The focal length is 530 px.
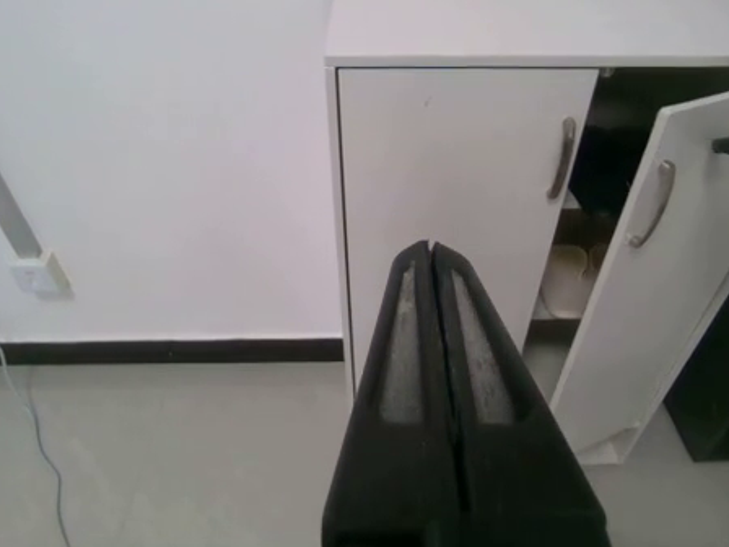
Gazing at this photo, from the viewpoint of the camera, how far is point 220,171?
92.7 cm

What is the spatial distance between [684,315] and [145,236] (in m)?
0.922

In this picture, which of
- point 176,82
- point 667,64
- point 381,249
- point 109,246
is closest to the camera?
point 667,64

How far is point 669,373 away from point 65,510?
112.1 cm

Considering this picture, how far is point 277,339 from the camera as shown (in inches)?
47.93

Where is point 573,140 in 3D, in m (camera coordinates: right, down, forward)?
(0.217, -0.137, 0.547)

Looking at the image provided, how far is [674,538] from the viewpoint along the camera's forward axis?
0.971 m

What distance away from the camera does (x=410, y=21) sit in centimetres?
54.6

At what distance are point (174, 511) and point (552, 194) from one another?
0.894m

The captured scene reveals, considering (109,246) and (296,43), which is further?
(109,246)

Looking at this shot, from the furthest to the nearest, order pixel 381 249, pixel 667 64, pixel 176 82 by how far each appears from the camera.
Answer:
pixel 176 82 > pixel 381 249 > pixel 667 64

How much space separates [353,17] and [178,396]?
935 mm

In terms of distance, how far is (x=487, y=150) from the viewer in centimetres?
56.0

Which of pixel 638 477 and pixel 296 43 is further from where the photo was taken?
pixel 638 477

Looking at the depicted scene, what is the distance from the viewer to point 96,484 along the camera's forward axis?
1.065 meters

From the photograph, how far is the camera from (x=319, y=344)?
4.049 feet

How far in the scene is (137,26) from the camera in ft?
2.523

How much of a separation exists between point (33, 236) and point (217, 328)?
1.281 feet

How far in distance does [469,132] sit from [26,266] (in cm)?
90.8

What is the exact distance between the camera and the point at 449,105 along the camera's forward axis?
1.716 feet

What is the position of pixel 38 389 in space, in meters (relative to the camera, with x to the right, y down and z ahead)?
(-0.736, 0.263, 1.230)

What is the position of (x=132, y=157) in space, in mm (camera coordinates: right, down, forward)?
(-385, -193, 909)

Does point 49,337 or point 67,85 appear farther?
point 49,337
